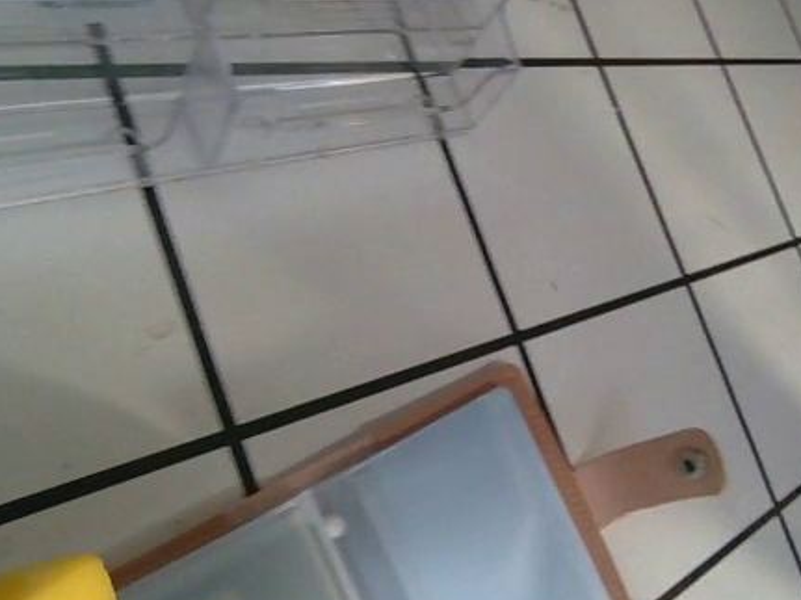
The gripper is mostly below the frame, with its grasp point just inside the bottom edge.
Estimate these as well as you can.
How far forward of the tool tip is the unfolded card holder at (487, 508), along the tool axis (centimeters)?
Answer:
Something like 9.4 centimetres.
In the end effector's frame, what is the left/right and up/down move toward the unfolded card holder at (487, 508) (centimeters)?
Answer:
It's 0.4 centimetres to the right and 6.5 centimetres down.
